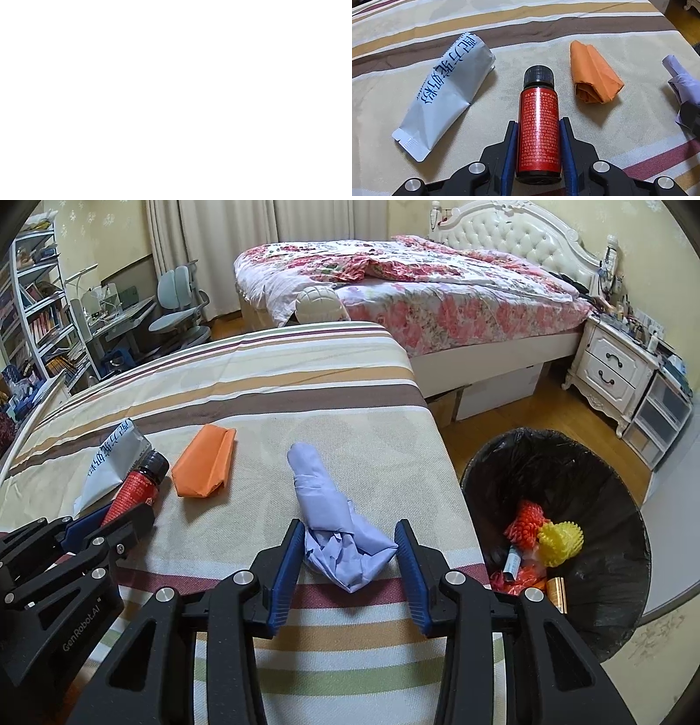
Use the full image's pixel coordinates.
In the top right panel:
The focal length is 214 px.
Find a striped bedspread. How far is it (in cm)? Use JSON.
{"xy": [361, 84], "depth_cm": 15.1}
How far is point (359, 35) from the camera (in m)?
0.204
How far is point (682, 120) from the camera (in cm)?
12.9
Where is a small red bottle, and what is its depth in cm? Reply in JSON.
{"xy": [538, 133], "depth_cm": 10.3}
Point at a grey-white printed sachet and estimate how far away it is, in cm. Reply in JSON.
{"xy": [448, 98], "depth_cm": 12.8}
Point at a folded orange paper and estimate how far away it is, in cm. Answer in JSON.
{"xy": [593, 73], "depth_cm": 13.7}
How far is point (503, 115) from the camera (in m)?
0.138
